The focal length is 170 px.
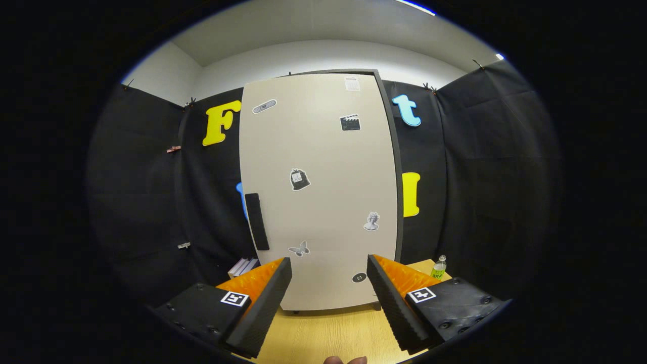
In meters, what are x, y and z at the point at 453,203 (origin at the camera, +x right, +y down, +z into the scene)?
(0.857, 0.120, 0.890)

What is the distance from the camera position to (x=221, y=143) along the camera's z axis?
2.392 ft

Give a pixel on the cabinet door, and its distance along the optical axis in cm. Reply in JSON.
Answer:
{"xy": [318, 192], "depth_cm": 35.5}

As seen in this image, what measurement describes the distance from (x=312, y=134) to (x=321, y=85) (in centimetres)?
15.7

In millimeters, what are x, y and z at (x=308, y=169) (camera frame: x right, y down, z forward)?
(-41, -46, 349)

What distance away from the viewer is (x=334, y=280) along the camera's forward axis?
37.5 centimetres

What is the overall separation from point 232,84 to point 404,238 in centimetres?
169.9

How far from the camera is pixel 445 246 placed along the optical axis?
0.934 m

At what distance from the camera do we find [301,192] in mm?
351

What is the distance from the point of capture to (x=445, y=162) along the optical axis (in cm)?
92.8

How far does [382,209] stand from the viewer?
1.230 ft

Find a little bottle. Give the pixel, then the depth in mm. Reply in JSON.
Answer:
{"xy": [438, 268], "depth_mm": 526}

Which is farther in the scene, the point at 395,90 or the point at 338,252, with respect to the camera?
the point at 395,90

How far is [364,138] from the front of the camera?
359 mm

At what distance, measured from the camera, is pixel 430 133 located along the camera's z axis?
2.957ft

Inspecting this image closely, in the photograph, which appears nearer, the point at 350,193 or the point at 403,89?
the point at 350,193

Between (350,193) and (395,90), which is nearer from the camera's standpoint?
(350,193)

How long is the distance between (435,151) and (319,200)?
980mm

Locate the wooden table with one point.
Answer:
[323,333]

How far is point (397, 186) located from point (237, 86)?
3.952 feet
